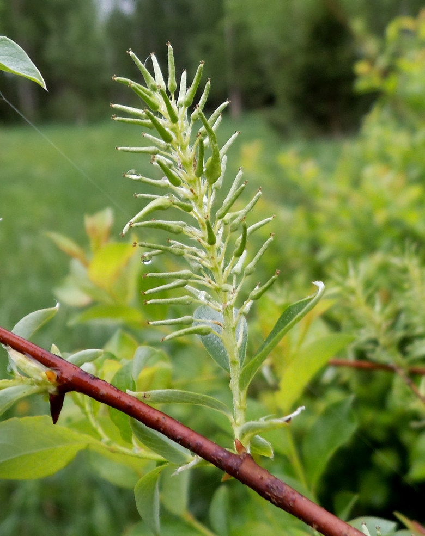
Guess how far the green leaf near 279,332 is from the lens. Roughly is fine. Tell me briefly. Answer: About 0.11 metres.
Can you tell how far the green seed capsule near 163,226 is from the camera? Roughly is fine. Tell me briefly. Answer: Looks like 0.11 metres.
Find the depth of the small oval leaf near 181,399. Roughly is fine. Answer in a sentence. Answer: It's 0.11 metres away.
